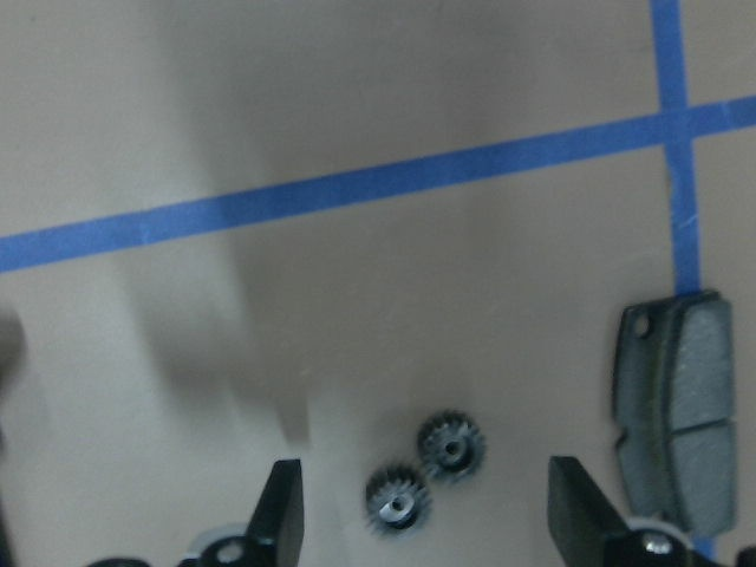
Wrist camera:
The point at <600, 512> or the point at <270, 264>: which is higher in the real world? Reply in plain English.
The one that's higher is the point at <600, 512>.
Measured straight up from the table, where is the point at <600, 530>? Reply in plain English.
The point at <600, 530> is 7.8cm above the table.
